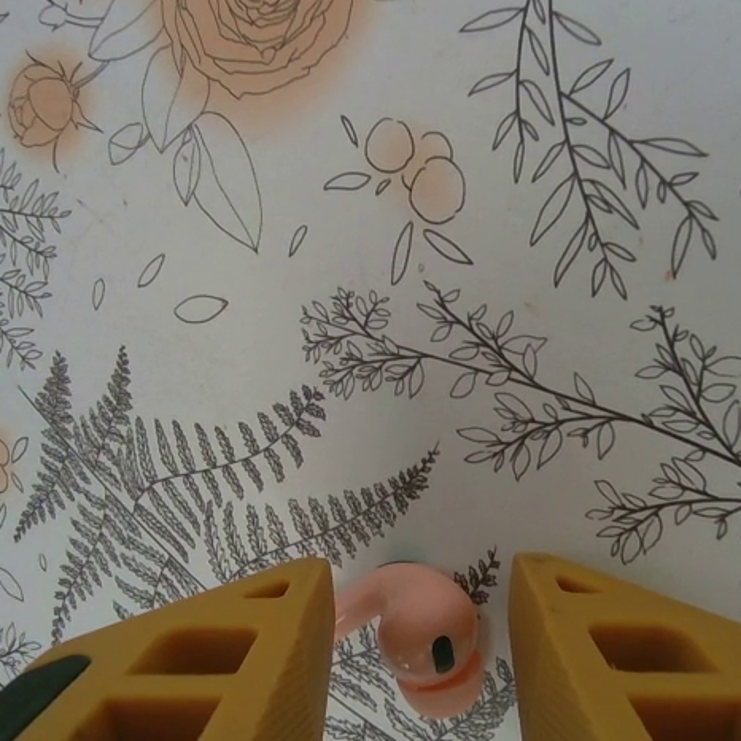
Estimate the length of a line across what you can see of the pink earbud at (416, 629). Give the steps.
Real size ≈ 2.4 cm
Endpoints: (362, 580), (481, 687)
Apparent size = √((481 - 362)² + (687 - 580)²) = 160 px
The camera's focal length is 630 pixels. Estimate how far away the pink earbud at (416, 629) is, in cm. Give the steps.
Distance = focal length × real size / apparent size = 630 × 2.4 / 160 = 9.4 cm
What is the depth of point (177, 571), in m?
0.12
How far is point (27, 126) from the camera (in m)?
0.13
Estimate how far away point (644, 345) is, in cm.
8.3
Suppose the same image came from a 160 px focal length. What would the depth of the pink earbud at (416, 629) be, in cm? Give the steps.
Distance = focal length × real size / apparent size = 160 × 2.4 / 160 = 2.4 cm
